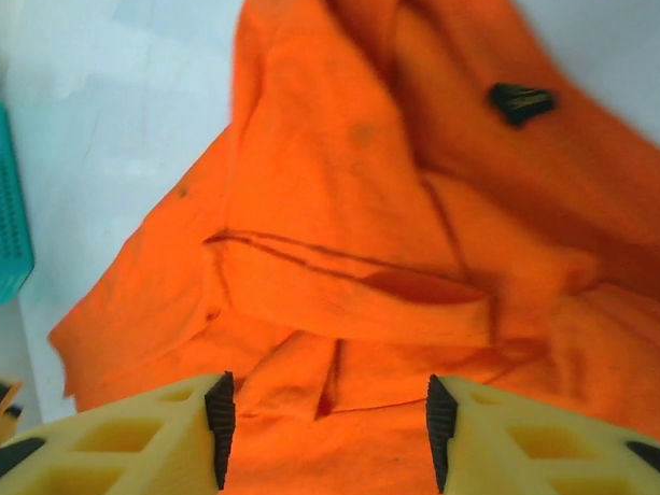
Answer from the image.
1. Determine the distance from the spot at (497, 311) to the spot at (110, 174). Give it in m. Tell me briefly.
A string stretched from the spot at (497, 311) to the spot at (110, 174) would measure 0.372m.
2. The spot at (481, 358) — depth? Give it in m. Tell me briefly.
Measured from the camera, the spot at (481, 358) is 0.159m away.
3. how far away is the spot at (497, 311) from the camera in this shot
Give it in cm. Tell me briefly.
In this image, the depth of the spot at (497, 311) is roughly 15.3cm.
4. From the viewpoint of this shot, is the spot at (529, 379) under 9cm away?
no
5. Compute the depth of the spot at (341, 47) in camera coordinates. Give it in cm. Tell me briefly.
From where the picture was taken, the spot at (341, 47) is about 17.1cm away.
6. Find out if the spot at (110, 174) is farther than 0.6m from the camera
no
